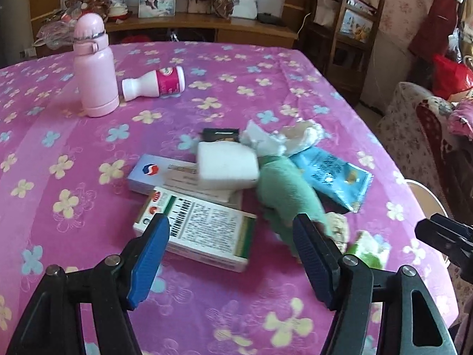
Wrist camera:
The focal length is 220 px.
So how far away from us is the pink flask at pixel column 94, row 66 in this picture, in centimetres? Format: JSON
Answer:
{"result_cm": 25.3}
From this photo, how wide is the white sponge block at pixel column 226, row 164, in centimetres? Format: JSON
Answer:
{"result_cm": 5.8}
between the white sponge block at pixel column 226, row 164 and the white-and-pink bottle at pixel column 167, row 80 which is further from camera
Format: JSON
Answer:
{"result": "white-and-pink bottle"}
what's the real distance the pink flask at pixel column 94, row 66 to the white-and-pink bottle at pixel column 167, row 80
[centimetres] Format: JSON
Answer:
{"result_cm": 12.8}
